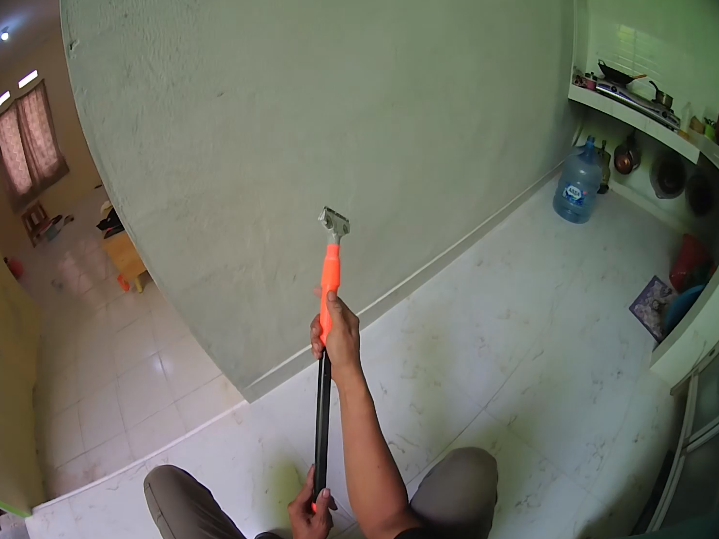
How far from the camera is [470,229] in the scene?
120.2 centimetres

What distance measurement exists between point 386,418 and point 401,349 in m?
0.251

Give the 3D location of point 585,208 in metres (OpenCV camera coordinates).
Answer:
(1.380, -0.366, 1.400)

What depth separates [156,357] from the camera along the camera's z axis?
110.7cm

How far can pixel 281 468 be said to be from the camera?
2.201 ft

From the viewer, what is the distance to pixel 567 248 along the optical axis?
4.241 feet

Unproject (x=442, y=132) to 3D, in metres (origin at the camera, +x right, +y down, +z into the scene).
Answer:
(0.236, -0.387, 0.759)

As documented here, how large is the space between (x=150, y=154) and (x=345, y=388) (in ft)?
1.516

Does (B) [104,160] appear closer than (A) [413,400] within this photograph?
Yes

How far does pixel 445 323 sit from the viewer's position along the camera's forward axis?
40.98 inches

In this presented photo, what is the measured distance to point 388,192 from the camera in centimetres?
74.5

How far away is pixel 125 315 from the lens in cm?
134.2

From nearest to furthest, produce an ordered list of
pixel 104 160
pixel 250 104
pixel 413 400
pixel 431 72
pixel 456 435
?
pixel 104 160 < pixel 250 104 < pixel 431 72 < pixel 456 435 < pixel 413 400

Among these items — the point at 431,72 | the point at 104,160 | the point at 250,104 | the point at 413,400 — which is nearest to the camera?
the point at 104,160

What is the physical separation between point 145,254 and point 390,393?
0.773 m

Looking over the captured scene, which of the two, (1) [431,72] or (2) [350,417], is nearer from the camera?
(2) [350,417]

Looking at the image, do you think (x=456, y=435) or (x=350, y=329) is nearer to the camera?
(x=350, y=329)

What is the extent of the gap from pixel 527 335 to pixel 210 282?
3.408 ft

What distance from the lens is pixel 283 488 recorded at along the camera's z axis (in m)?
0.624

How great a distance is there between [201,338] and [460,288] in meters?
0.954

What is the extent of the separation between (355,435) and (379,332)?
25.73 inches

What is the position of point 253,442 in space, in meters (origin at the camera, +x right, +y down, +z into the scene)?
(-0.309, 0.512, 0.732)

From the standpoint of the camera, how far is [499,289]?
1.139 metres
